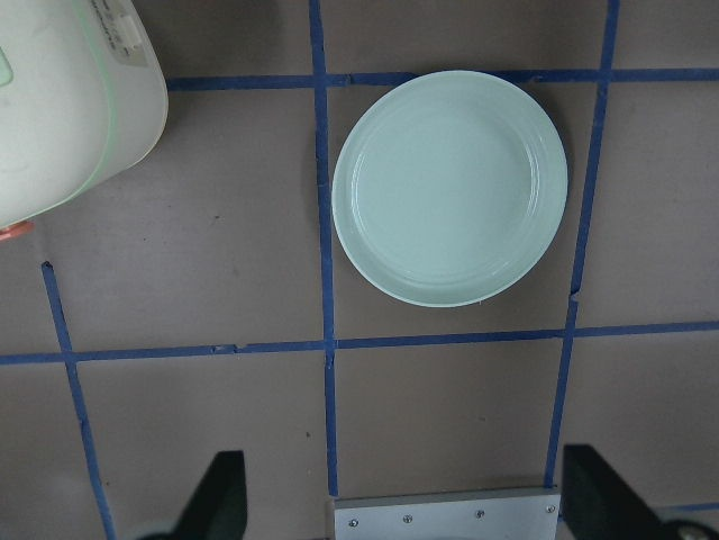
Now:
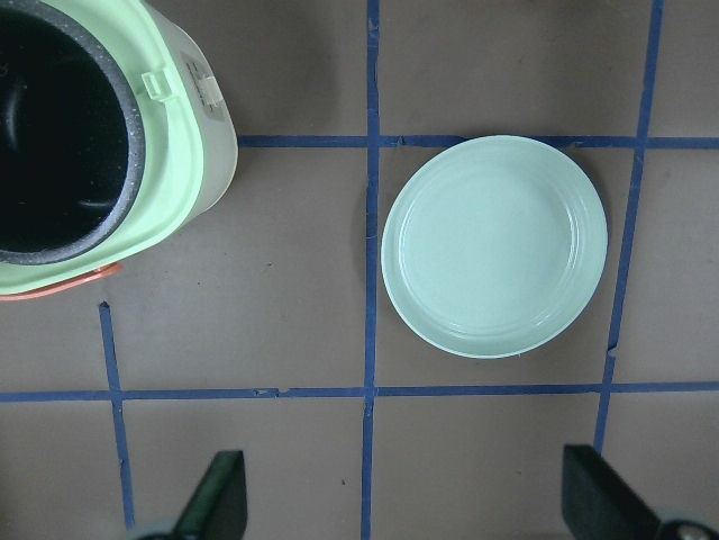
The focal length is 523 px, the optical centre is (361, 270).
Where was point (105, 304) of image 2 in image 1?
[47, 264]
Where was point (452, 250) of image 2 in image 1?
[407, 196]
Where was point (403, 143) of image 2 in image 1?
[352, 82]
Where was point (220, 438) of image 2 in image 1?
[181, 397]
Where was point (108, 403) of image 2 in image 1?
[61, 365]
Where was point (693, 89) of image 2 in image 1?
[660, 15]
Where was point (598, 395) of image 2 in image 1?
[561, 340]
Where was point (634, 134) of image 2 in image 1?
[597, 66]
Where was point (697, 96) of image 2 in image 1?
[663, 23]
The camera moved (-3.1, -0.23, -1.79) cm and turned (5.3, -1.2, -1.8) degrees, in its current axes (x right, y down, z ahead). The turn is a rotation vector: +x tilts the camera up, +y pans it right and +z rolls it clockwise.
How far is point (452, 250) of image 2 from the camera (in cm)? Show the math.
In image 1: (407, 196)
Lens distortion: small
Without the rotation = (407, 196) rotated by (-5.3, 1.2, 1.8) degrees = (419, 246)
Disparity in x = 419 - 452 = -33 px
Pixels from centre = 419 - 361 = 58 px
Depth = (focal length * move right - pixels from centre * move ahead) / disparity = (523 * (-3.1) - 58 * (-1.79)) / (-33) = (-1621.3 - (-103.82)) / (-33) = -1517.48 / (-33) = 46.0 cm
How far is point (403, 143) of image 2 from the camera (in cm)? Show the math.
In image 1: (352, 82)
Lens distortion: small
Without the rotation = (352, 82) rotated by (-5.3, 1.2, 1.8) degrees = (368, 135)
Disparity in x = 368 - 403 = -35 px
Pixels from centre = 368 - 361 = 7 px
Depth = (focal length * move right - pixels from centre * move ahead) / disparity = (523 * (-3.1) - 7 * (-1.79)) / (-35) = (-1621.3 - (-12.53)) / (-35) = -1608.77 / (-35) = 46.0 cm
